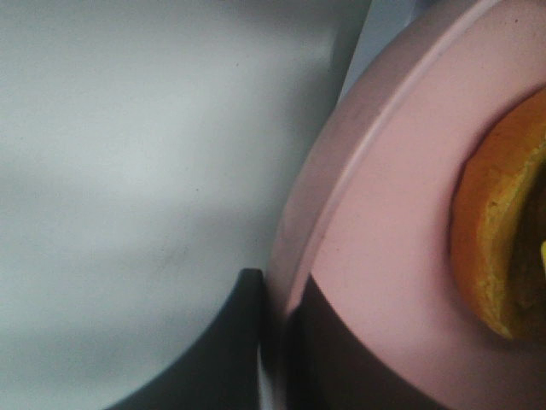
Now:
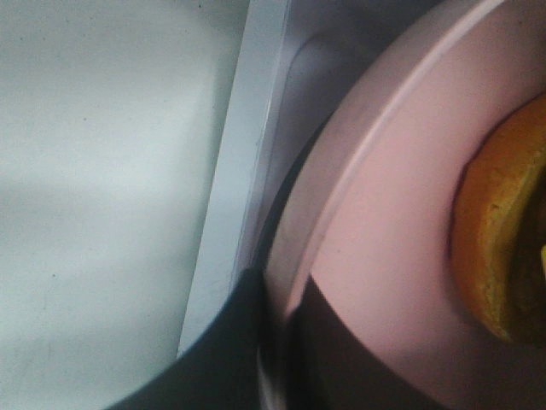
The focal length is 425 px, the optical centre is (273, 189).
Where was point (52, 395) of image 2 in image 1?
[188, 281]
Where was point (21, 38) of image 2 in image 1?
out of view
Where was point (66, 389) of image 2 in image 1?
[198, 278]
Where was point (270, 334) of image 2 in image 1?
on the gripper
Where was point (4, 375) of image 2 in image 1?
[159, 255]
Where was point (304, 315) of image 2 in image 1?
on the gripper
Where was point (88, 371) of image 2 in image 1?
[214, 268]
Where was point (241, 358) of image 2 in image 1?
on the gripper
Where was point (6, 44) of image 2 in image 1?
out of view
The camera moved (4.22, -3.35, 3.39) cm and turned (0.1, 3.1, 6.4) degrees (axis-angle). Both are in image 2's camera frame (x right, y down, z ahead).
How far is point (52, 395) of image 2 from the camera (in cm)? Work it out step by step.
Match in image 1: (188, 281)
Lens distortion: small
Corrected for the turn = (188, 281) rotated by (-0.1, -3.1, -6.4) degrees = (175, 293)
Parallax in x = 175 - 52 = 123 px
Pixels from centre = 175 - 273 = -98 px
Depth = (focal length * move right - pixels from centre * move ahead) / parallax = (425 * 4.22 - (-98) * 3.39) / 123 = (1793.5 - (-332.22)) / 123 = 2125.72 / 123 = 17.3 cm
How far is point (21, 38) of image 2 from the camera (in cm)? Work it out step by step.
Match in image 1: out of view, so can't triangulate
Depth ≈ 15.8 cm
